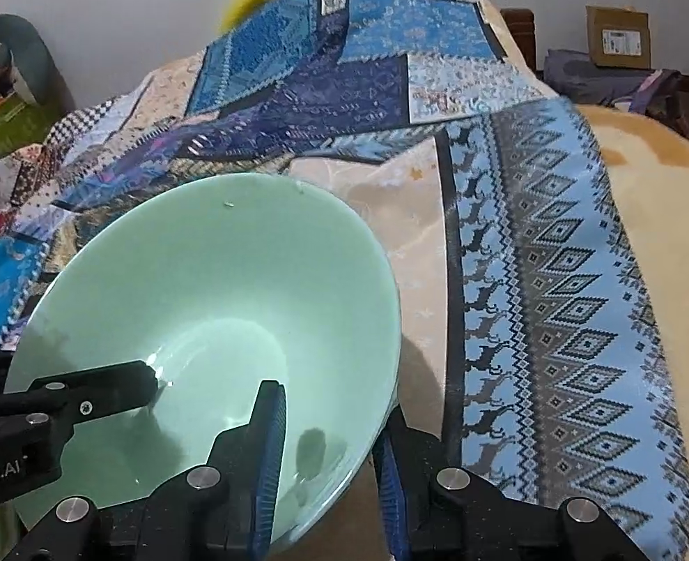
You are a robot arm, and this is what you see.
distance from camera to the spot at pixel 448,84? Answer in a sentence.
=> The camera is separated from the spot at pixel 448,84 by 38.5 cm.
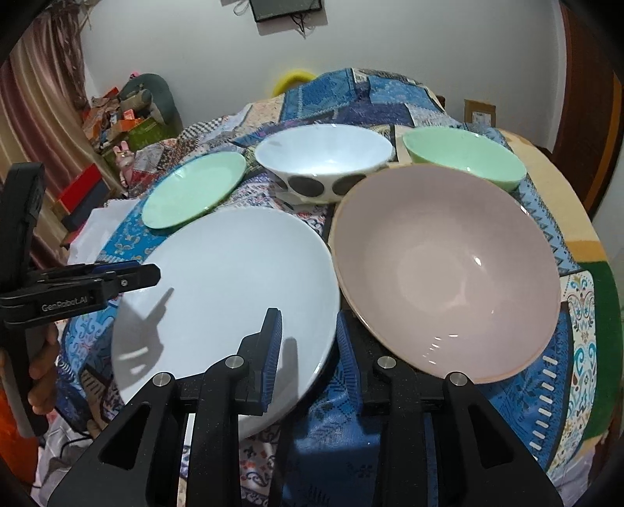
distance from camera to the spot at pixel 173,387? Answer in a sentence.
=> The camera is separated from the spot at pixel 173,387 by 6.1 cm.
